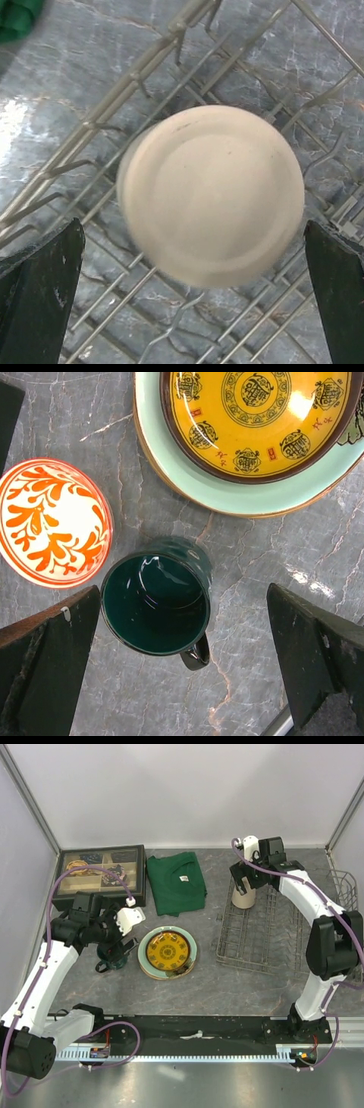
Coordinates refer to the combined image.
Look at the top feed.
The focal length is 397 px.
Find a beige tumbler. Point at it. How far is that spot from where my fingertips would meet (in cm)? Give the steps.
Where the fingertips would meet: at (193, 232), depth ≈ 14.9 cm
Beige tumbler: at (210, 191), depth ≈ 13.1 cm
Ahead = object depth − fingertip depth = 13.1 − 14.9 = -1.8 cm
Right of the fingertips ≈ 0.6 cm
Down from the fingertips ≈ -1.6 cm
Distance = √(ahead² + right² + down²) = √((-1.8)² + 0.6² + (-1.6)²) = 2.5 cm
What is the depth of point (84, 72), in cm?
26.1
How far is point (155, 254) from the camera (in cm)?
13.1
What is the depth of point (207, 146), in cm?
13.0
